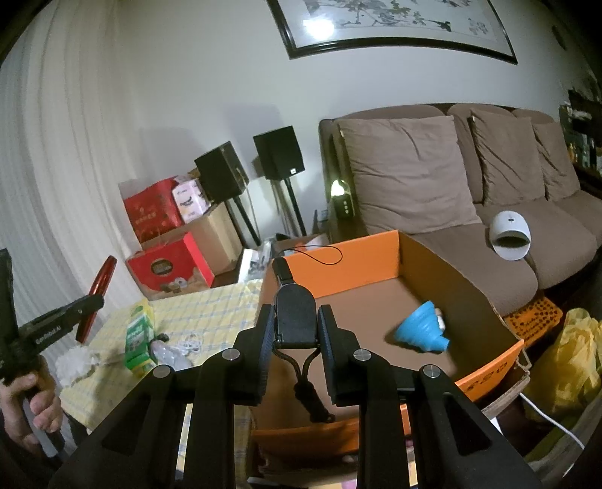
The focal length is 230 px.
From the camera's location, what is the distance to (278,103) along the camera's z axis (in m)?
0.992

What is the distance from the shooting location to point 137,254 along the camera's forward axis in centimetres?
82.8

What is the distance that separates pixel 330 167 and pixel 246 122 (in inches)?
19.20

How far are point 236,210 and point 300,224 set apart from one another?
1.135 feet

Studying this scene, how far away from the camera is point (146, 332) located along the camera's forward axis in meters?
0.372

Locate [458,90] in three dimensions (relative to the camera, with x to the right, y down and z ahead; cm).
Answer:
(93.7, -91.6, 83.6)

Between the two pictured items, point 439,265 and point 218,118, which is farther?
point 218,118

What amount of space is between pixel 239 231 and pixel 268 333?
112.6 centimetres

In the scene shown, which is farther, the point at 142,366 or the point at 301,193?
the point at 301,193

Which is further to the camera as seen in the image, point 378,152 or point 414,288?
point 378,152

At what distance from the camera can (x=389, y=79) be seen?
0.886 meters

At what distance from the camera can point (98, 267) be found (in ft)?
1.944

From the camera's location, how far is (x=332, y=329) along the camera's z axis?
97 mm

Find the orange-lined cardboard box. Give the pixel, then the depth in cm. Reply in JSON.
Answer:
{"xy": [338, 271], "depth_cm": 40.2}

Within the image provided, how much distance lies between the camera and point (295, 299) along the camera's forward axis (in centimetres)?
12.3

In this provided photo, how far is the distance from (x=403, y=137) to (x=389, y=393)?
98.3 cm

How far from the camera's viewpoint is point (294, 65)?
2.926 feet

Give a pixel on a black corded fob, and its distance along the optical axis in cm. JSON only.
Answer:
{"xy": [294, 319], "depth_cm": 11.4}

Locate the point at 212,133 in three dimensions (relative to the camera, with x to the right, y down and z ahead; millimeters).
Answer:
(-437, -615, 1061)
